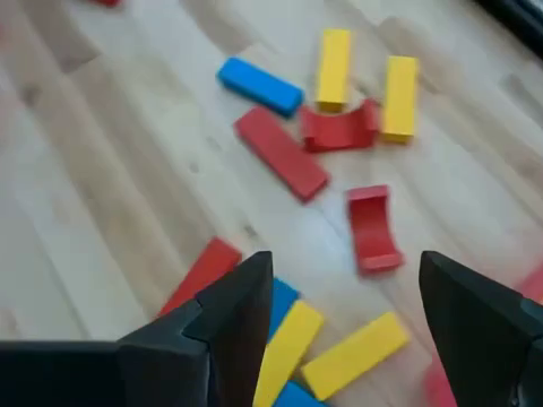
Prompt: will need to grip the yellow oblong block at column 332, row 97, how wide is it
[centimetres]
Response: approximately 2.5 centimeters

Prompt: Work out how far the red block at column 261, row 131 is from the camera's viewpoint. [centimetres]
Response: approximately 30.6 centimeters

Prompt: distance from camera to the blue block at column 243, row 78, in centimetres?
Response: approximately 32.0 centimeters

